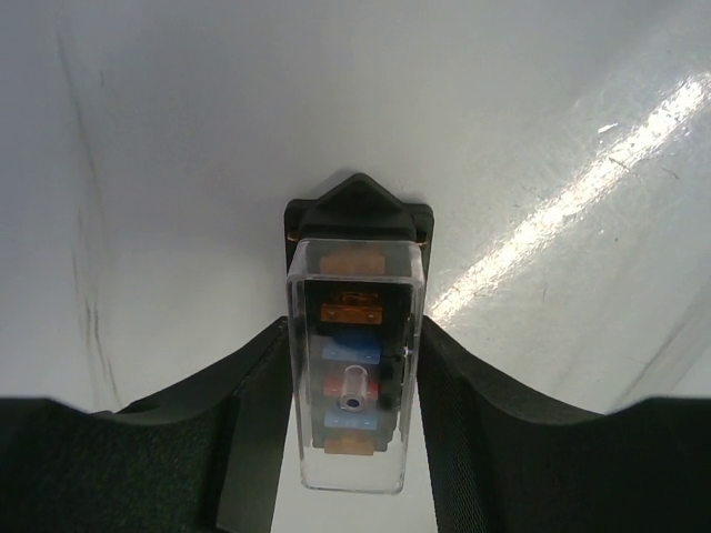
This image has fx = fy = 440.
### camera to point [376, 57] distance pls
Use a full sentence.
As far as I can tell, point [376, 57] is 133 millimetres from the camera.

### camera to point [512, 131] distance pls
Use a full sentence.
As far as I can tell, point [512, 131] is 142 millimetres from the camera.

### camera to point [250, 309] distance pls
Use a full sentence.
As far as I can tell, point [250, 309] is 181 millimetres from the camera.

